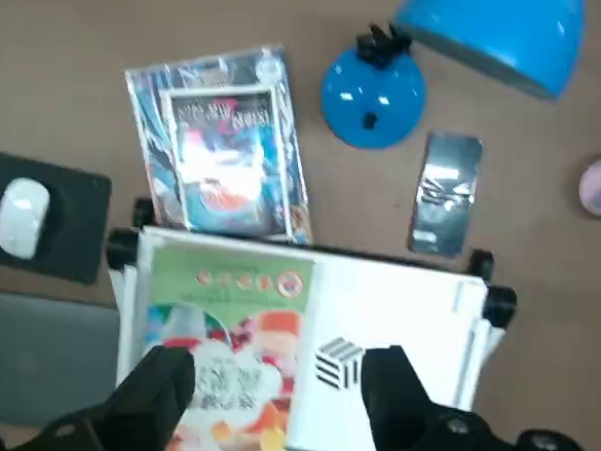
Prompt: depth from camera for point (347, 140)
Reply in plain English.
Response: Point (347, 140) appears at a camera distance of 21.2 inches.

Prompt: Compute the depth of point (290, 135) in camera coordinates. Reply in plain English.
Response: The z-distance from the camera to point (290, 135) is 21.2 inches.

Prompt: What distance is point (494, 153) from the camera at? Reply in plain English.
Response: The z-distance from the camera to point (494, 153) is 21.4 inches.

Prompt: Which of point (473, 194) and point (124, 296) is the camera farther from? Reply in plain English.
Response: Of the two, point (473, 194) and point (124, 296), the farther is point (473, 194).

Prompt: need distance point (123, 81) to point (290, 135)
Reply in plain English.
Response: The vector from point (123, 81) to point (290, 135) has a length of 9.4 inches.

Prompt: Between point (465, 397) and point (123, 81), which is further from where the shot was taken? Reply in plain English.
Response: As for point (123, 81) and point (465, 397), the farther away is point (123, 81).

